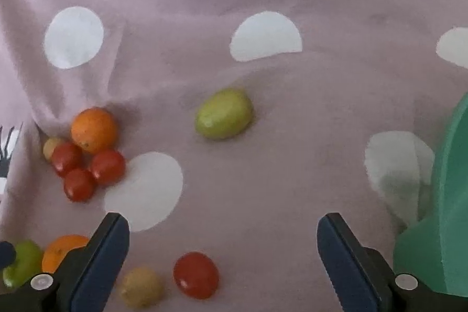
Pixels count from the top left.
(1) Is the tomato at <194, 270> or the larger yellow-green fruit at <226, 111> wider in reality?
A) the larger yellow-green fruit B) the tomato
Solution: A
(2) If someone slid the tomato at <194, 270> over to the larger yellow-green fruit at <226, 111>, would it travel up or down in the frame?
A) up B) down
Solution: A
